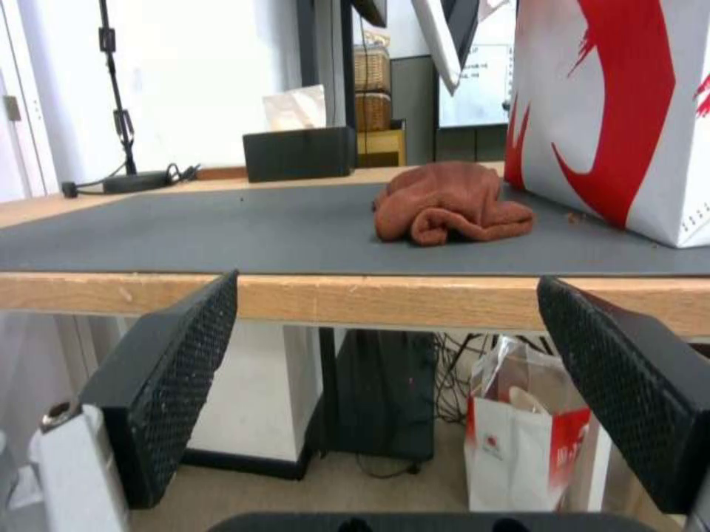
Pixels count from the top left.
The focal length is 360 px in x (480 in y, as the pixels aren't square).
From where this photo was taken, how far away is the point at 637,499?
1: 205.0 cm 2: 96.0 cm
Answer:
2
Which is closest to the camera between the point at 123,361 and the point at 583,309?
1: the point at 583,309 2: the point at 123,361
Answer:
2
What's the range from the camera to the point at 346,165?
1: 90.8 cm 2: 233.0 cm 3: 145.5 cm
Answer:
1
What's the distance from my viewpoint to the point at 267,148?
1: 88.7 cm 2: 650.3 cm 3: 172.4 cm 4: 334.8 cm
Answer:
1
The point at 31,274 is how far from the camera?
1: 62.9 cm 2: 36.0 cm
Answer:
2
